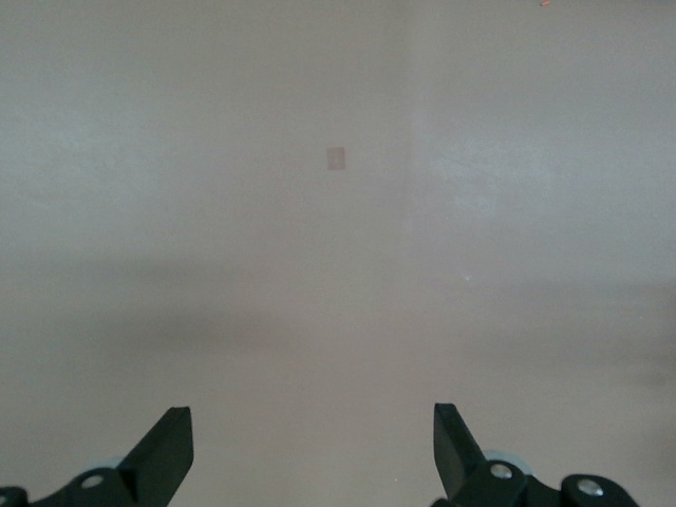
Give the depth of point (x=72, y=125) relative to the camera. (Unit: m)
Somewhere near 0.528 metres.
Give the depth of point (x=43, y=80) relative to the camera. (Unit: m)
Somewhere near 0.520 metres.
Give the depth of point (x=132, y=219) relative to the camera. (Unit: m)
Somewhere near 0.546 metres.
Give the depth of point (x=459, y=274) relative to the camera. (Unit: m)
Somewhere near 0.571 metres.
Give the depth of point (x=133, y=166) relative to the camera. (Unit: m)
Somewhere near 0.538 metres.
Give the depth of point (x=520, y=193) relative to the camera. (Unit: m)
Somewhere near 0.559 metres.
